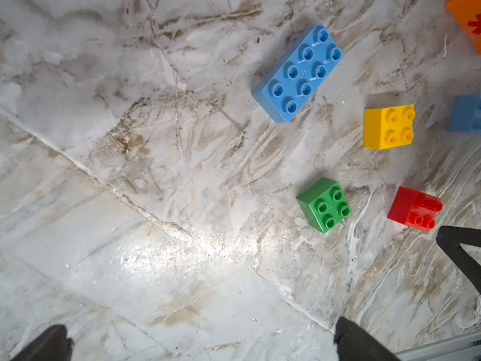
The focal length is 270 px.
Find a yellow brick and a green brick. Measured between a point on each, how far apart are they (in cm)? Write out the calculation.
Yellow brick: at (389, 121), depth ≈ 22.0 cm
Green brick: at (323, 201), depth ≈ 22.2 cm
Offset across the image ≈ 8.1 cm
Depth offset = 22.2 - 22.0 = 0.2 cm
Distance = √(offset across the image² + depth offset²) = √(8.1² + 0.2²) = 8.1 cm
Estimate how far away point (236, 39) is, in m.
0.202
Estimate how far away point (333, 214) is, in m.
0.230
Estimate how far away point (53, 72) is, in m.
0.181
